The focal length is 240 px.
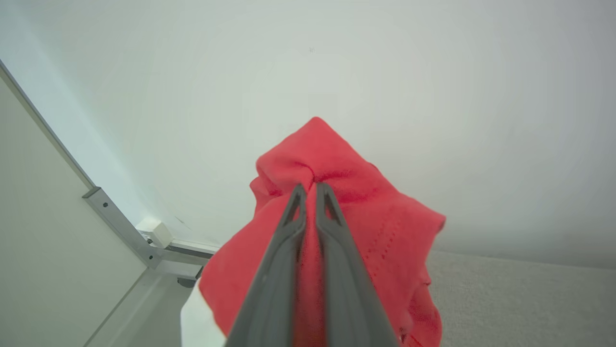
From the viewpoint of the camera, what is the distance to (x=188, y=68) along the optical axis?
0.386 meters

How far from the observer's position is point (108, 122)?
50.0cm

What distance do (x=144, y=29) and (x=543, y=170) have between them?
65.4cm

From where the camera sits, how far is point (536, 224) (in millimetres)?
357

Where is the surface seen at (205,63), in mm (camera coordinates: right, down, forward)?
(-168, -196, 374)

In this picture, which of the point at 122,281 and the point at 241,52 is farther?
the point at 122,281

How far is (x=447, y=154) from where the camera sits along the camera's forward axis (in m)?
0.343

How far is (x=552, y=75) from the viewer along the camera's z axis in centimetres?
26.1

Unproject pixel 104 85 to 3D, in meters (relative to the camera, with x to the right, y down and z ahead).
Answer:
(-0.412, -0.199, 0.450)

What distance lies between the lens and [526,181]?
1.081 feet

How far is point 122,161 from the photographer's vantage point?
55.5 cm

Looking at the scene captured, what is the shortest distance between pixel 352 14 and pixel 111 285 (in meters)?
0.880

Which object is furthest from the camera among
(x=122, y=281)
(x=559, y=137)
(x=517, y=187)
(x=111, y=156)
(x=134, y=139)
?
(x=122, y=281)

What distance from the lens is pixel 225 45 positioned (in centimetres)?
35.0

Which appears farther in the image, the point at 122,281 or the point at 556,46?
the point at 122,281

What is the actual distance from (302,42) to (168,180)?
0.436 meters

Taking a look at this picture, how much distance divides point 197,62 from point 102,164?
430 millimetres

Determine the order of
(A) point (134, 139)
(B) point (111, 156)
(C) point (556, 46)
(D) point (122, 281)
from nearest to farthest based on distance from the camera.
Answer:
(C) point (556, 46) → (A) point (134, 139) → (B) point (111, 156) → (D) point (122, 281)

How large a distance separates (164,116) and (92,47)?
180 millimetres

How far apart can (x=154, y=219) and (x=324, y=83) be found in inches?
23.68

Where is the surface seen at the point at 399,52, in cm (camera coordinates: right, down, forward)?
(11.9, -17.0, 29.6)

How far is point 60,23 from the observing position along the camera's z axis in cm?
40.5

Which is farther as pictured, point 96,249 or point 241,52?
point 96,249
